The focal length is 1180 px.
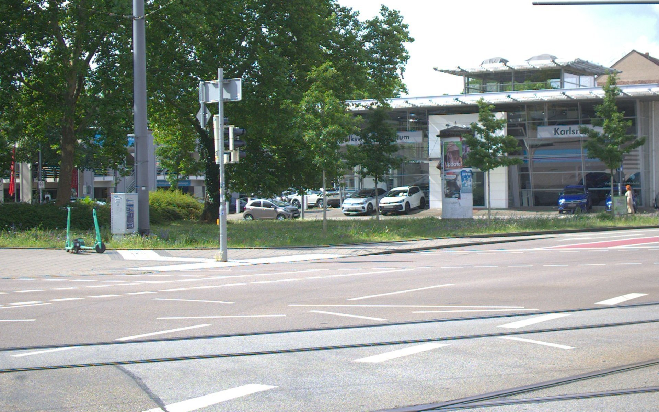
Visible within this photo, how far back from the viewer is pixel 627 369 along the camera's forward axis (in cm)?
986

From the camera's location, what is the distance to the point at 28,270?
989 inches

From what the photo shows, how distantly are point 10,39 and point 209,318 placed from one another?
32.7 meters

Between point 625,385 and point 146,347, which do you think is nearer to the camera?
point 625,385

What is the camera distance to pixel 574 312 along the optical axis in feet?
47.7

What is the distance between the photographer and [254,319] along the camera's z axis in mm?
14031

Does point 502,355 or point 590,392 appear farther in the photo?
point 502,355

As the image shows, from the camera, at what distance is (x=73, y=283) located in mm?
21164

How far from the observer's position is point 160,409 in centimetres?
822

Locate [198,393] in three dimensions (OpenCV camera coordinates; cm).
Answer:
(-97, 143, 883)

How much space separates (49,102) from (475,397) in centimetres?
4558

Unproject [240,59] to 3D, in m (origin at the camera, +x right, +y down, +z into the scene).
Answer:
(-3.73, -6.07, 50.40)

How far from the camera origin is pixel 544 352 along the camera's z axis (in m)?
11.0

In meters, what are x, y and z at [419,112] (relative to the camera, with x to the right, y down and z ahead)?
(6.16, -5.93, 78.96)

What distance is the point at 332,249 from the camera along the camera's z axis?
105 feet

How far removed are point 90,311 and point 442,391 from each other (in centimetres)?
730

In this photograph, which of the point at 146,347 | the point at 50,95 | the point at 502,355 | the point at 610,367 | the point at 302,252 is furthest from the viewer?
the point at 50,95

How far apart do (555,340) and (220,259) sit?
17203 millimetres

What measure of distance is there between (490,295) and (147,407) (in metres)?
8.99

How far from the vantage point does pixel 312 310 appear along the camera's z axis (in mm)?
14841

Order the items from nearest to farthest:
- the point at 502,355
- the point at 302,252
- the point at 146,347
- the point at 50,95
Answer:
the point at 502,355 < the point at 146,347 < the point at 302,252 < the point at 50,95

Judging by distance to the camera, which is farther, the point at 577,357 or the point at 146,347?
the point at 146,347

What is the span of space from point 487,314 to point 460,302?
141 cm
